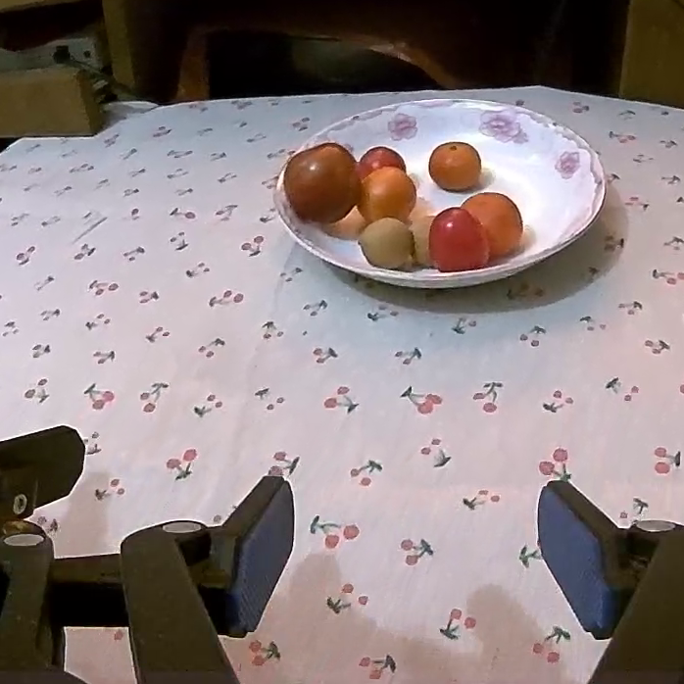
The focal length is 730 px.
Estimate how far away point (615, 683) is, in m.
0.060
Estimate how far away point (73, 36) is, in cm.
53.4
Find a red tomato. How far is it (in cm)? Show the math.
Location: (460, 245)
Edges: (459, 208), (459, 270)
Size in pixels = 270 - 208 = 62 px
Real size ≈ 3.0 cm
Depth = focal length × real size / size in pixels = 730 × 3.0 / 62 = 35.3 cm
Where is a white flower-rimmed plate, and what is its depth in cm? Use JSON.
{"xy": [541, 166], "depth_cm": 42.5}
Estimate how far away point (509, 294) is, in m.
0.364
